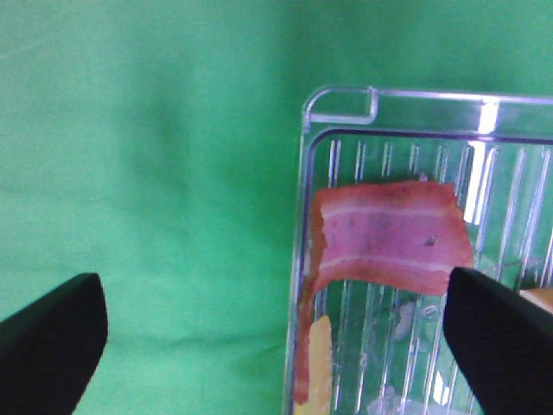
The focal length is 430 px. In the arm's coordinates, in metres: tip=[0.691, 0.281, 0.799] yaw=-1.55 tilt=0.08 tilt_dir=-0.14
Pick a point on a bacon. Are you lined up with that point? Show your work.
Bacon: pixel (389, 251)
Going straight down, the gripper lands at: (270, 218)
Gap right in the picture: about 0.051 m
Gap up in the picture: about -0.011 m
Picture right, in the arm's axes = (cos(yaw), sin(yaw)) = (cos(-1.55), sin(-1.55)) = (0.021, -1.000)
Picture up, in the arm's axes = (-sin(yaw), cos(yaw)) = (1.000, 0.021)
Move = gap right * picture right + gap up * picture up = 0.051 * (0.021, -1.000) + (-0.011) * (1.000, 0.021) = (-0.010, -0.051) m
New position = tip + move = (0.691, 0.281) + (-0.010, -0.051) = (0.681, 0.230) m
Length of the move = sqrt((-0.010)^2 + (-0.051)^2) = 0.052 m
Lined up (within 0.02 m)? 0.052 >= 0.02, so no
